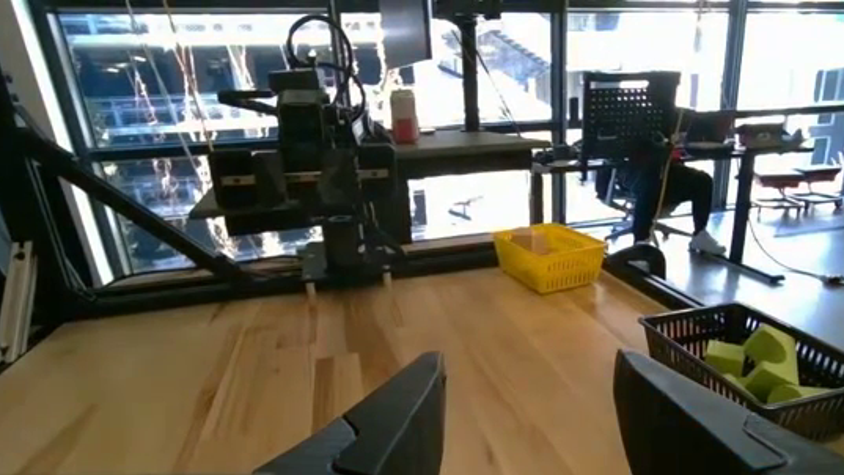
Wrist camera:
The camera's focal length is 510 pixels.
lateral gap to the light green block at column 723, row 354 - Right: 7.5 inches
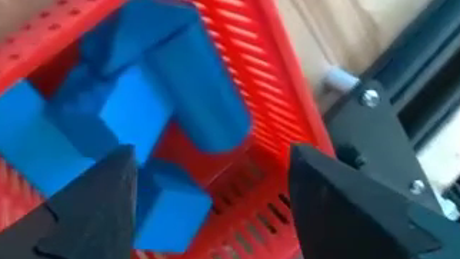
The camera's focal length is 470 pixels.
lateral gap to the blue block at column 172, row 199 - Left: 0.4 inches
